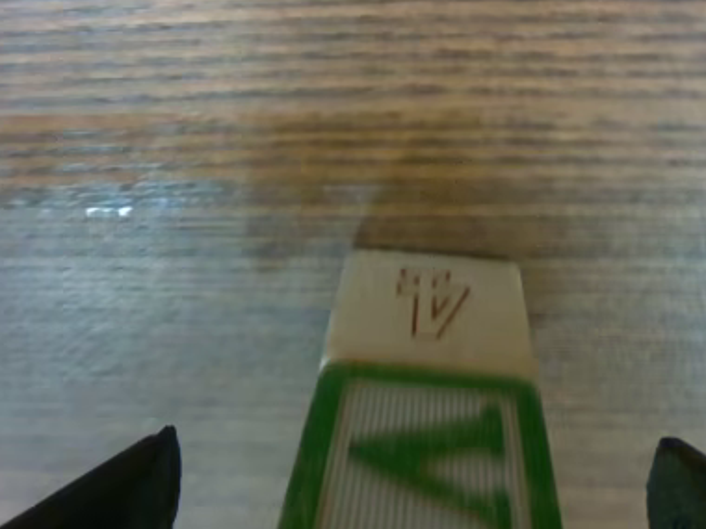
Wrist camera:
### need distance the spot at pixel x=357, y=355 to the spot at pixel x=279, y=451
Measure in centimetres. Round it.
7 centimetres.

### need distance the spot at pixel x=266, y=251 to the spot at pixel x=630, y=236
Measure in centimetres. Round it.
7 centimetres.

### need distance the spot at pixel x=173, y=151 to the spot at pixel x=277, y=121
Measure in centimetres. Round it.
2 centimetres.

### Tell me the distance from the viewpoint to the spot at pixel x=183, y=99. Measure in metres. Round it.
0.10 metres.

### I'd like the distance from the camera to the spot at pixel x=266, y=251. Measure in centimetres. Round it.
11 centimetres.

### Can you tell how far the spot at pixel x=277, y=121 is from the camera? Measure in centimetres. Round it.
10 centimetres.

